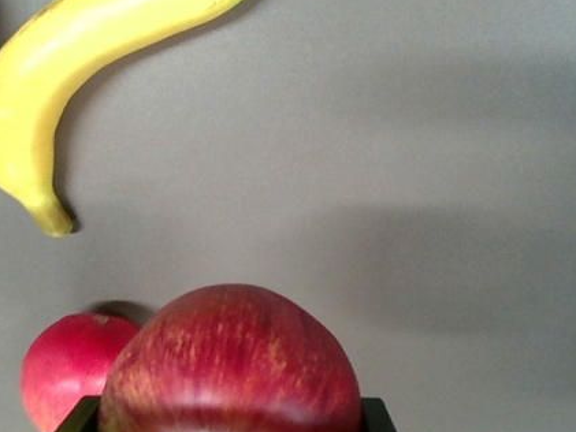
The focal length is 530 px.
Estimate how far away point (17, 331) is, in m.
0.359
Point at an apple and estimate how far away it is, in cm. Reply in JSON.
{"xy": [230, 399], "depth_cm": 12.3}
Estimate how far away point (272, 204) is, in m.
0.306
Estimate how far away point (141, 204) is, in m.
0.318
